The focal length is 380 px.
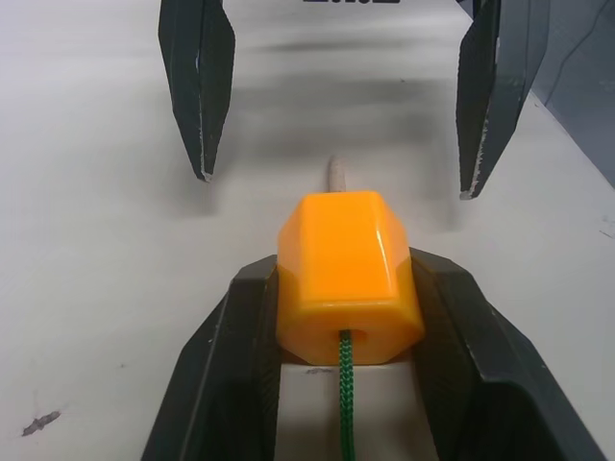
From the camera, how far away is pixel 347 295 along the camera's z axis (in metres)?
0.072

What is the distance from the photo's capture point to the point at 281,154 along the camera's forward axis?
133mm

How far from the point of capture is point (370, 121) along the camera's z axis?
0.141 m

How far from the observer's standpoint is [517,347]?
0.201 feet

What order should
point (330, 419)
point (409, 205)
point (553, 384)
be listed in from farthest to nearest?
point (409, 205)
point (330, 419)
point (553, 384)

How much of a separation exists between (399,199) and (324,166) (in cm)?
2.8

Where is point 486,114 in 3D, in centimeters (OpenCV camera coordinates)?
(4.6, -2.9, 9.6)

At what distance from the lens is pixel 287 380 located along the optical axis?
88 mm

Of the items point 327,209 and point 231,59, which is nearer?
point 327,209

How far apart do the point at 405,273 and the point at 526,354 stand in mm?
26

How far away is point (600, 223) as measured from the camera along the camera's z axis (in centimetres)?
11.0

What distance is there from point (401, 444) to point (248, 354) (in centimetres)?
4.4

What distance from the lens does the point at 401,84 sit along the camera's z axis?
0.156 meters

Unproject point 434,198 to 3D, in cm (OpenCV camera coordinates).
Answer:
(4.0, -1.0, 11.8)

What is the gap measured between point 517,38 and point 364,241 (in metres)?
0.066

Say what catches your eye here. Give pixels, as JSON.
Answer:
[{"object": "lace", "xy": [346, 402]}]

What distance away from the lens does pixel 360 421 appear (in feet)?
0.273

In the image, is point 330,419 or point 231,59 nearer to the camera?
point 330,419
